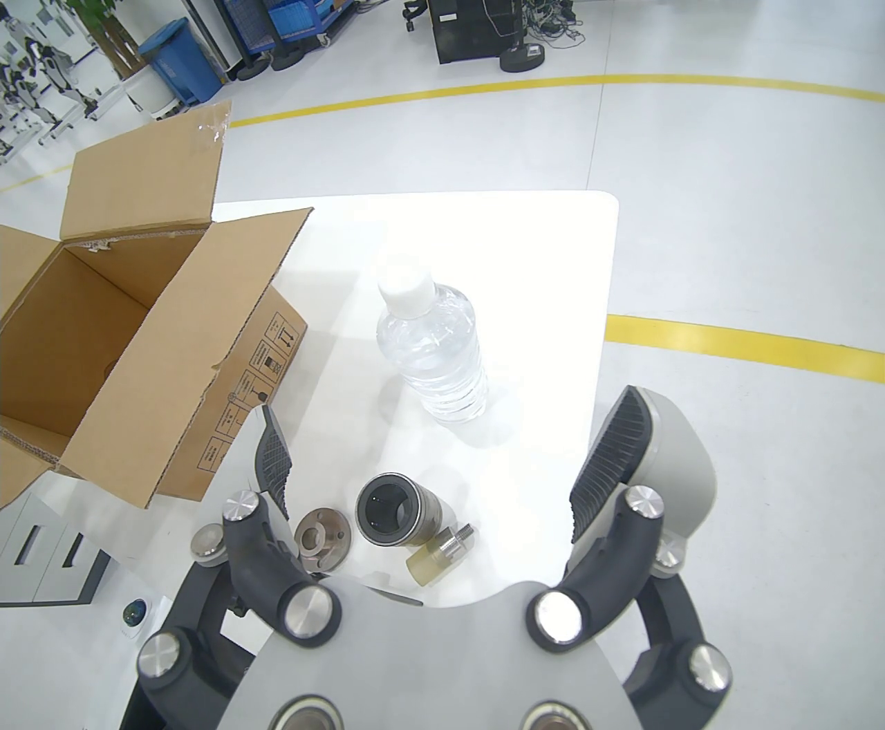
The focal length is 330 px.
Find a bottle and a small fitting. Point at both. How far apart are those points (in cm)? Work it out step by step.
Bottle: pixel (432, 353), depth ≈ 20.8 cm
Small fitting: pixel (444, 549), depth ≈ 25.7 cm
Difference in the image plane ≈ 15.0 cm
Depth difference = 25.7 − 20.8 = 4.9 cm
Total distance = √(difference in the image plane² + depth difference²) = √(15.0² + 4.9²) = 15.8 cm
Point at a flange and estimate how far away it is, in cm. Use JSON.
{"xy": [321, 535], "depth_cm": 28.7}
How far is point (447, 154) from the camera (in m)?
1.587
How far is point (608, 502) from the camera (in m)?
0.078
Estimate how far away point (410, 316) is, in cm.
18.7
